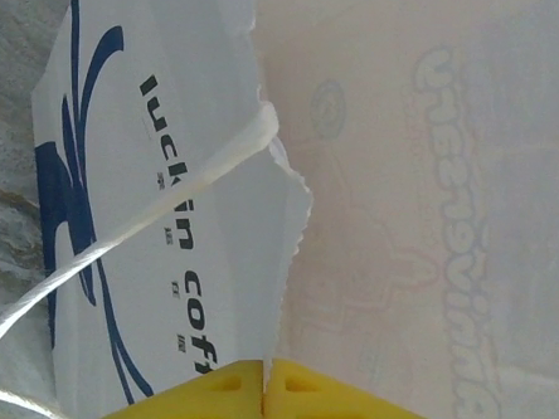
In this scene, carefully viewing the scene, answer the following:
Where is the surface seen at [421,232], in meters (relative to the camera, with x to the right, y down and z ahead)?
(0.056, 0.009, 0.199)

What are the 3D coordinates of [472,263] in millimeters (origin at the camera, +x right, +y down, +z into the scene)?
(70, 20, 183)

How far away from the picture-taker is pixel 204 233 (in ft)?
0.375

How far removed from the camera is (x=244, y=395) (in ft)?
0.246

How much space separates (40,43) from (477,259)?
30.2 centimetres

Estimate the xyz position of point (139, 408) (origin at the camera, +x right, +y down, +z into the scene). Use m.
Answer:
(-0.020, 0.029, 0.071)

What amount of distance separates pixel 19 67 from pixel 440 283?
29.0 cm

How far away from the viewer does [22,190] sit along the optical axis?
314 mm

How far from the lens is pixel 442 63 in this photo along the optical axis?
0.182 m

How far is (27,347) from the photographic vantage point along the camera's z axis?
314 mm

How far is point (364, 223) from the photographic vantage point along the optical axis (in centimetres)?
22.1

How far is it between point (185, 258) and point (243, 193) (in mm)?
35

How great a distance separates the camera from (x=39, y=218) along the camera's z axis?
0.316 meters

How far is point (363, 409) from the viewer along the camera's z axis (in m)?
0.071

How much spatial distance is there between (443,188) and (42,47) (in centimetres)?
27.9

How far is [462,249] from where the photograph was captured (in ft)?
0.610
